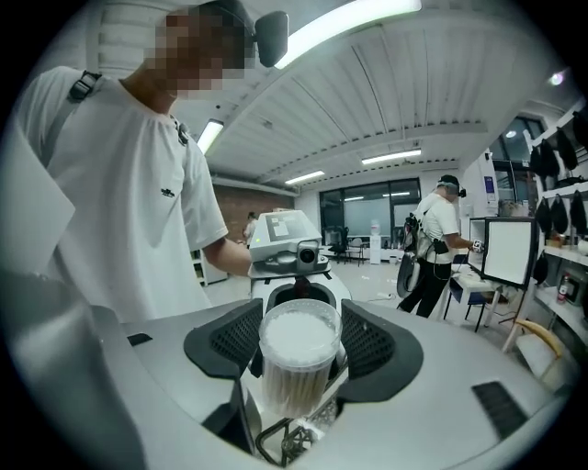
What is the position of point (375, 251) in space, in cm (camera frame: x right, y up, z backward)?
(234.3, -51.3, -403.7)

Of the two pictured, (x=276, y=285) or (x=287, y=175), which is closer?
(x=276, y=285)

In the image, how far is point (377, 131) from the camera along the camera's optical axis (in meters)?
2.030

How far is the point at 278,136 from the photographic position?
2.285m

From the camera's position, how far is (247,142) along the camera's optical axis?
7.768 ft

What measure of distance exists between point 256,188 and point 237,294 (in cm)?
329.2

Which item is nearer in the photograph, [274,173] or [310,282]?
[310,282]

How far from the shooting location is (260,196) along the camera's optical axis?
4.732 meters

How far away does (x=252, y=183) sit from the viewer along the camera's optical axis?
414.4cm

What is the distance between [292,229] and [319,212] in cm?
499.4

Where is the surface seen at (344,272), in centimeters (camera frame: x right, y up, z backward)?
(122.0, -102.3, -363.3)

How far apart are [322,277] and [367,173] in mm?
4943

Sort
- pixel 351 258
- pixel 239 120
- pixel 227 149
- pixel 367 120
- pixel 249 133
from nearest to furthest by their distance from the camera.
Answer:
pixel 239 120
pixel 367 120
pixel 249 133
pixel 227 149
pixel 351 258

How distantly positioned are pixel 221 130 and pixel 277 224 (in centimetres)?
257.1

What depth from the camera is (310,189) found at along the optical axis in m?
5.295

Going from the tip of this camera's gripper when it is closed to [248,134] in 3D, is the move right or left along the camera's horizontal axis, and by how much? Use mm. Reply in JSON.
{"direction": "left", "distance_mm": 918}

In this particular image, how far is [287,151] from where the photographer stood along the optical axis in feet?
9.533

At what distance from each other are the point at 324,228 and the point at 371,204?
1.875 m

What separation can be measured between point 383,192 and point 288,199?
347.7 centimetres

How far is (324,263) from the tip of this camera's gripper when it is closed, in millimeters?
81

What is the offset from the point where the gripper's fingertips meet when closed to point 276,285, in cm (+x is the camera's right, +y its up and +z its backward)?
(-2.0, -0.5, -4.6)

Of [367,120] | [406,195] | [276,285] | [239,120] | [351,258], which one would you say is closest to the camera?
[276,285]

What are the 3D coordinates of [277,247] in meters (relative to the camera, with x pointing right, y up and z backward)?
(-0.029, -0.016, -0.172)

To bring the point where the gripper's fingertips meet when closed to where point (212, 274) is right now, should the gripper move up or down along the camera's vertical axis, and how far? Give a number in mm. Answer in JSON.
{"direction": "down", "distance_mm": 933}

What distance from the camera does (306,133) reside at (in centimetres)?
224.7

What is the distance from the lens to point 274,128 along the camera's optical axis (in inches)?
79.75

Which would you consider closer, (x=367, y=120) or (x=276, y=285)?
(x=276, y=285)
